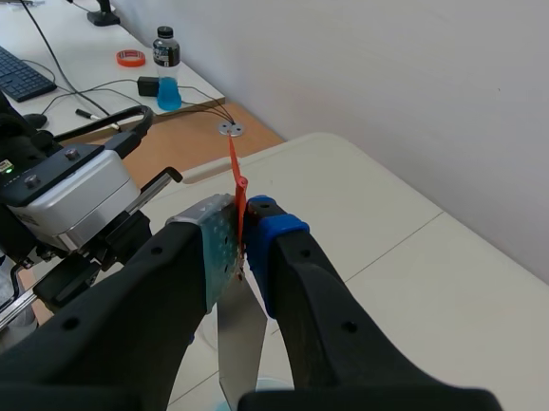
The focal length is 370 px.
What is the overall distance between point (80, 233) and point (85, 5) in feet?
5.853

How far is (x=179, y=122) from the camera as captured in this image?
3.507 feet

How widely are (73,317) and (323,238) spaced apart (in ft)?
1.563

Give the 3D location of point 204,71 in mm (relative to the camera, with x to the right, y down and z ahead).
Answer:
(-238, -458, 1262)

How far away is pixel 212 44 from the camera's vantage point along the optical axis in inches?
45.80

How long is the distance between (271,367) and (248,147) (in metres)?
0.720

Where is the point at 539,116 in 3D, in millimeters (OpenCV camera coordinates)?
(411, -139, 564)

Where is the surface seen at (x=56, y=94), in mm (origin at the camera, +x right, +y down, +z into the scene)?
(-628, -321, 1061)

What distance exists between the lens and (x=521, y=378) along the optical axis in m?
0.424

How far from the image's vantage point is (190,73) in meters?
1.262

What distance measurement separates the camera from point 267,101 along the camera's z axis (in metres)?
1.067

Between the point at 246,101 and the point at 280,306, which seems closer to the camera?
the point at 280,306

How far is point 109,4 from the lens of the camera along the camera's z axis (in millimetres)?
1496

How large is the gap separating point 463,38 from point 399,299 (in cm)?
44.5

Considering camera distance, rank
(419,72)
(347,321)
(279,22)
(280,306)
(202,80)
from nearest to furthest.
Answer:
1. (347,321)
2. (280,306)
3. (419,72)
4. (279,22)
5. (202,80)

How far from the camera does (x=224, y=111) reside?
1.143 meters

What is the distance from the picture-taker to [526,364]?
437 mm

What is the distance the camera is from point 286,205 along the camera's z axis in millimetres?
568

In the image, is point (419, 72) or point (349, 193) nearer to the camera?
point (349, 193)

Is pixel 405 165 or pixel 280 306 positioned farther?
pixel 405 165

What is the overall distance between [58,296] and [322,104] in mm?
795

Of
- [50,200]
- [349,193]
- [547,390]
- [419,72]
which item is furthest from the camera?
[419,72]

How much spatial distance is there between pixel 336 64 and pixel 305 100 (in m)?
0.144
